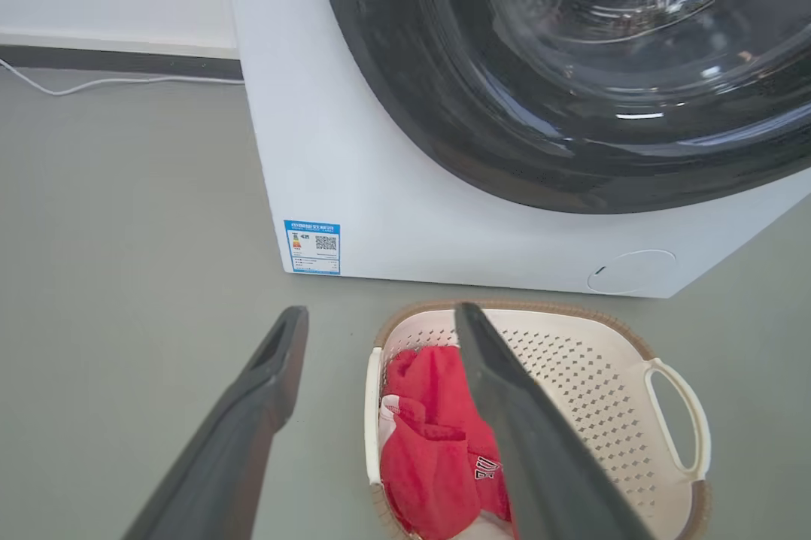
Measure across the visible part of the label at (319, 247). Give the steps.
Physical size ≈ 6.6 cm
Endpoints: (289, 247), (339, 247)
Size in pixels = 339 - 289 = 50 px
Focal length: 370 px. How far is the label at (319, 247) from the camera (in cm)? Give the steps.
Depth = focal length × physical size / size in pixels = 370 × 6.6 / 50 = 48.8 cm
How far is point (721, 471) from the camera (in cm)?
44.3
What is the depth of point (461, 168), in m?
0.327
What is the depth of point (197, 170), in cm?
66.6
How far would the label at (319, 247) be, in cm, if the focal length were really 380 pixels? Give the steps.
Depth = focal length × physical size / size in pixels = 380 × 6.6 / 50 = 50.2 cm
